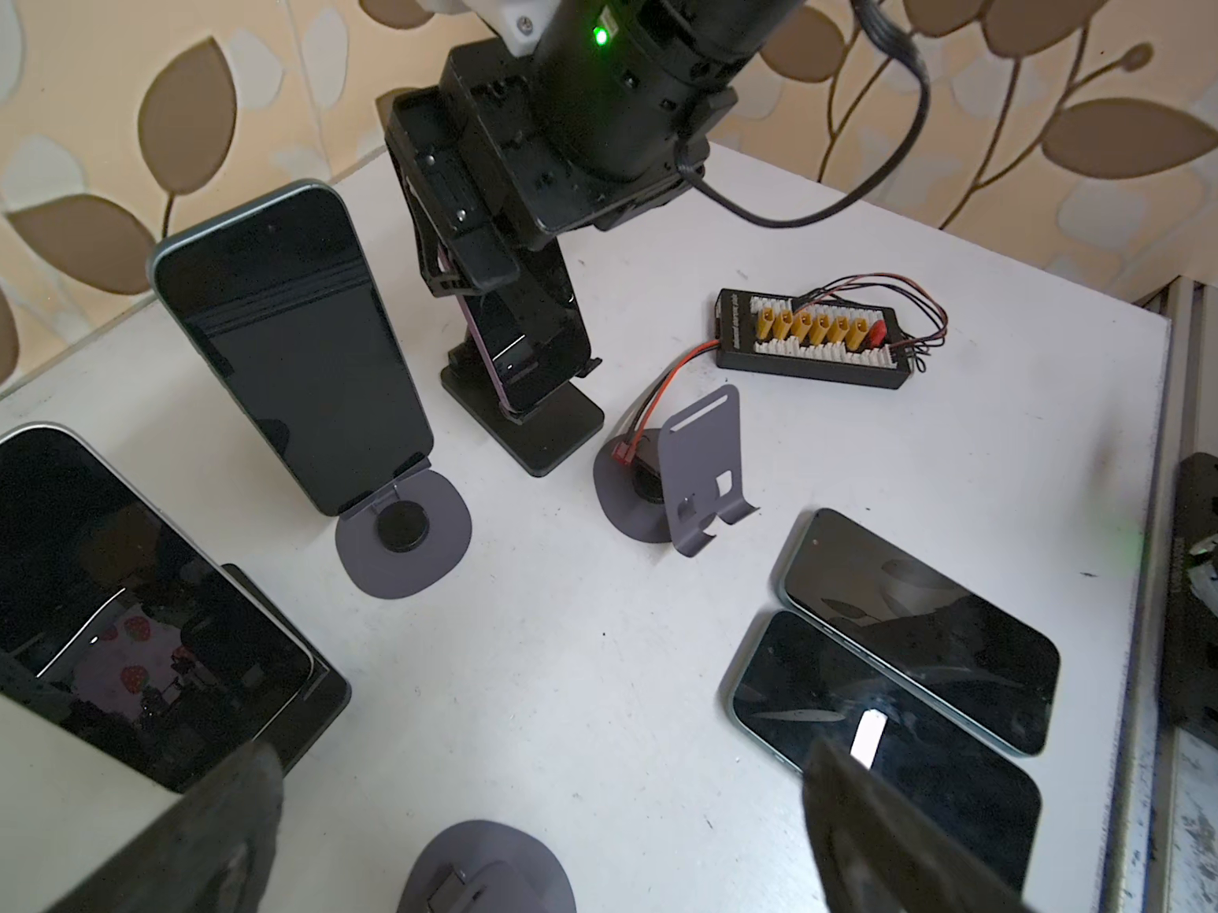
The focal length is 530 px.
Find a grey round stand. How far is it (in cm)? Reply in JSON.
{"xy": [486, 887], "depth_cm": 16.2}
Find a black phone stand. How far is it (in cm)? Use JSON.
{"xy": [543, 438], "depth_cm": 37.0}
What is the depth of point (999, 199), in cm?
52.0
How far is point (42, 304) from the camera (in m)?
0.412
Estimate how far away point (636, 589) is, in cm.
32.2
